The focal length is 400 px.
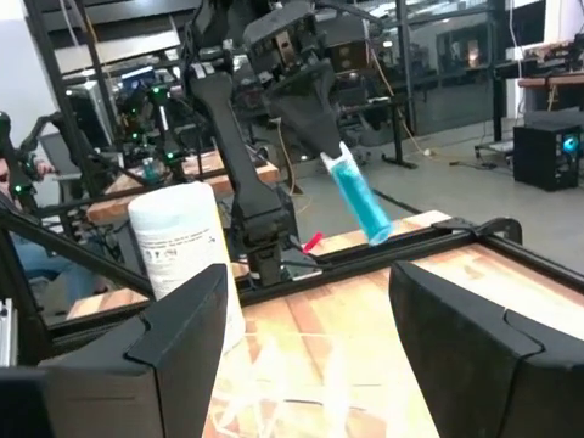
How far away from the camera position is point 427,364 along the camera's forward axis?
0.094 metres

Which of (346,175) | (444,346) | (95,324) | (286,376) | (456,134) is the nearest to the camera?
(444,346)

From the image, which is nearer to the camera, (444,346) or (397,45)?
(444,346)

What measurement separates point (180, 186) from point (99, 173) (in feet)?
5.190

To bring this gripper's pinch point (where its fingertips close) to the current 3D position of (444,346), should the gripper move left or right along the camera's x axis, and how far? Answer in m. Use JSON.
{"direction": "right", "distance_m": 0.026}

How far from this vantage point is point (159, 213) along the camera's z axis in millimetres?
451

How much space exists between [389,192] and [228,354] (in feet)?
11.496

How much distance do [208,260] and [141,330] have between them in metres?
0.421

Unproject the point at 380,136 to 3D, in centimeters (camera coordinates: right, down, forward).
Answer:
(112.3, -105.2, 509.3)

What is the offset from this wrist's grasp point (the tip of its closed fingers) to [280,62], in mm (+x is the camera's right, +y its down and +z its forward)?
(-16, -146, 214)

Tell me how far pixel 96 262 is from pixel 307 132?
38.7cm

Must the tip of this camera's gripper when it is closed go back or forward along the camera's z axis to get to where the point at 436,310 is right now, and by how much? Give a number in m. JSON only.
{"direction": "back", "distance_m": 0.021}

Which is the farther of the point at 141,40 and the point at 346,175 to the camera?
the point at 141,40

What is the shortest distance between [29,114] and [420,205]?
11.198ft

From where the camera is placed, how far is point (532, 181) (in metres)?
3.294

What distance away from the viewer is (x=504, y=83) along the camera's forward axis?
159.51 inches

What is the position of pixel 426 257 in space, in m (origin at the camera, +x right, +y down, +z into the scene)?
(0.226, 0.064, 0.675)

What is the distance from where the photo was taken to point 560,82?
10.188 feet

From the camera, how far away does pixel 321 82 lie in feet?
1.076

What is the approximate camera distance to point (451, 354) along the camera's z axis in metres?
0.083

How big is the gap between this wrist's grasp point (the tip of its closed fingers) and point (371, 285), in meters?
0.529

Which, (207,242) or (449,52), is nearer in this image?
(207,242)

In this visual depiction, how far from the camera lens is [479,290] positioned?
0.557 metres

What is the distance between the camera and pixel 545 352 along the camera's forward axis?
0.208 feet

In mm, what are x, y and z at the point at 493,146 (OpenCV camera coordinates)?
(2068, -746, 4116)

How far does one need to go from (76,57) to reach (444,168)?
374.4 centimetres

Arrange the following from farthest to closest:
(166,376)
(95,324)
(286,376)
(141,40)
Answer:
(141,40) > (95,324) > (286,376) > (166,376)
